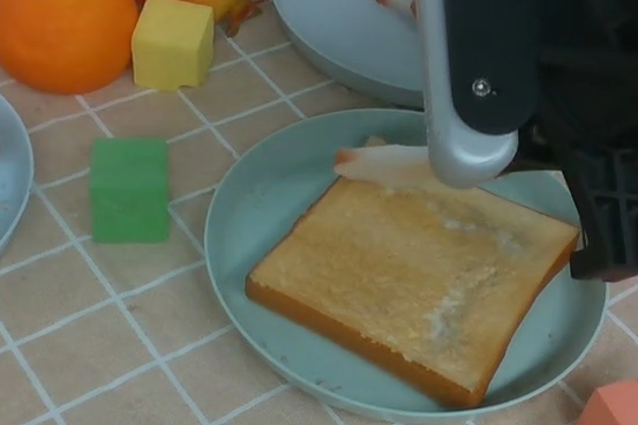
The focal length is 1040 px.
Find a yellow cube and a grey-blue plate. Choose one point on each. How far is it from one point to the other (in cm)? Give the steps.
Yellow cube: pixel (170, 38), depth ≈ 53.9 cm
Grey-blue plate: pixel (277, 177), depth ≈ 51.9 cm
Offset in the image plane ≈ 9.2 cm
Depth offset = 53.9 - 51.9 = 2.0 cm
Straight-line distance = √(offset in the image plane² + depth offset²) = √(9.2² + 2.0²) = 9.4 cm
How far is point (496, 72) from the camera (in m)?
0.293
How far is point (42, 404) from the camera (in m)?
0.427
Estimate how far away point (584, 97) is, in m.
0.319
